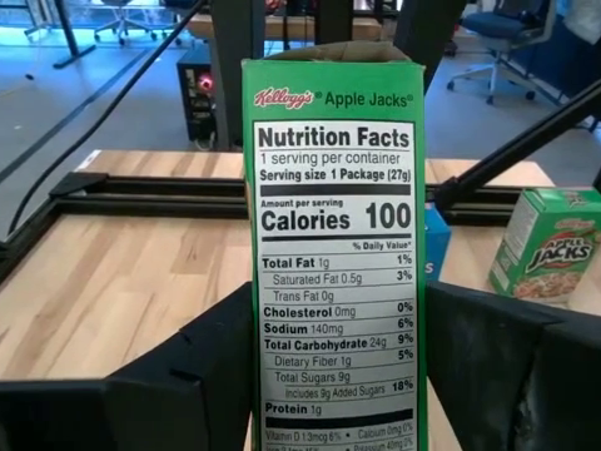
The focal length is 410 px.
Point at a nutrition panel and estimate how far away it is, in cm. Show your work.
Position in the image: (334, 288)
Opposite edges: (257, 285), (416, 285)
Size in the image = 416 - 257 = 159 px
Actual size ≈ 3.6 cm
Depth = focal length × actual size / size in the image = 410 × 3.6 / 159 = 9.3 cm
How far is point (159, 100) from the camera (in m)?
3.17
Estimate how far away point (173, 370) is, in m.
0.06
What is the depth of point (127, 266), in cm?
48.0
